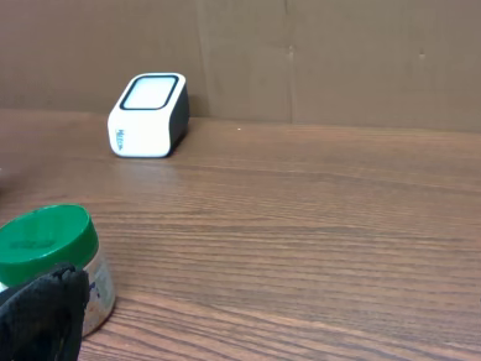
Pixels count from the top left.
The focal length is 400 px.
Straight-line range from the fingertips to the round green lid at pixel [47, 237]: 25.2 cm.
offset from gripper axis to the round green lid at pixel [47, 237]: 17.2 cm left and 10.8 cm down.
